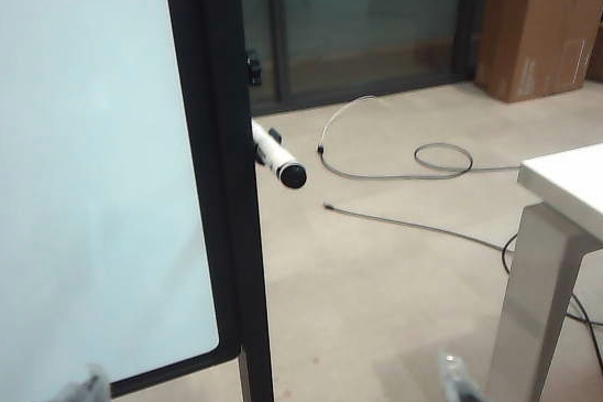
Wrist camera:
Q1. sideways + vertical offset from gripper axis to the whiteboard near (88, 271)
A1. Left 14.1 centimeters, then down 12.9 centimeters

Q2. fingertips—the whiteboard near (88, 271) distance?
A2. Roughly 26.0 centimeters

